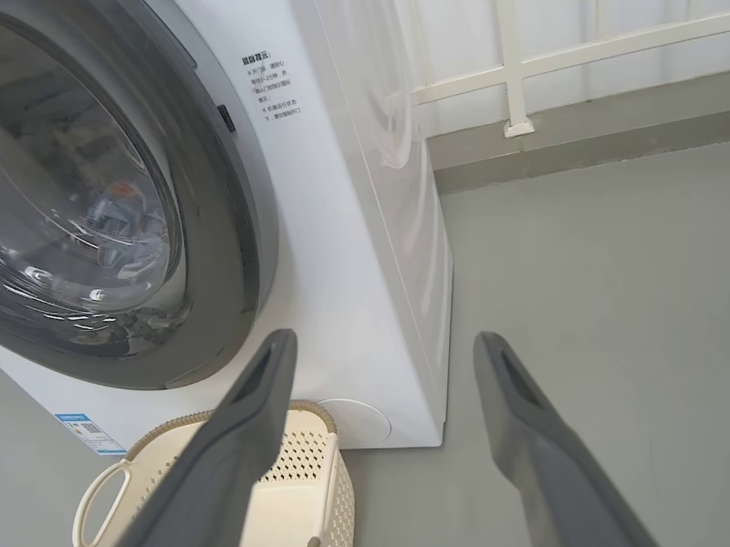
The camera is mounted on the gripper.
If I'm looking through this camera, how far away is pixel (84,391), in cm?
Roughly 58.8 centimetres.

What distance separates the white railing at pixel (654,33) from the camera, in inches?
Depth: 35.7 inches.

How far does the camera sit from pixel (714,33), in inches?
35.2 inches, roughly.

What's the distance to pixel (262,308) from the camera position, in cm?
Estimated at 39.3 centimetres.

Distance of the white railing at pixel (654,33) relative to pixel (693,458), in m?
0.889 metres or so.

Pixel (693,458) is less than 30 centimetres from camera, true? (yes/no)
No

